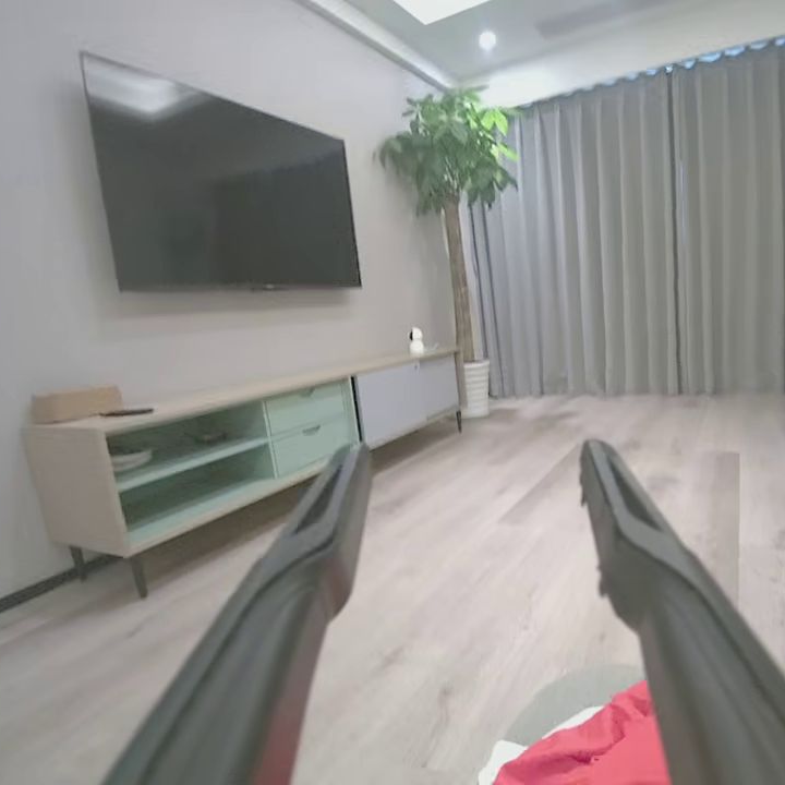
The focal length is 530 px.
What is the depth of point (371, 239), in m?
2.917
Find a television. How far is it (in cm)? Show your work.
Location: (221, 196)
Opposite edges: (219, 97), (222, 289)
Size in the image = √((222 − 219)² + (289 − 97)²) = 192 px
Actual size ≈ 71.4 cm
Distance = focal length × actual size ÷ size in the image = 530 × 71.4 ÷ 192 = 197.1 cm
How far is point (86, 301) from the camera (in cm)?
165.8
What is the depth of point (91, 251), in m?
1.659
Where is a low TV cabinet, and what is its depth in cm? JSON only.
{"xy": [210, 447], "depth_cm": 178.9}
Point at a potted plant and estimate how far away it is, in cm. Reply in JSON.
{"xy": [450, 164], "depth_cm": 304.4}
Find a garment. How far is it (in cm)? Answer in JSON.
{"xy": [603, 752], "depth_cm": 31.4}
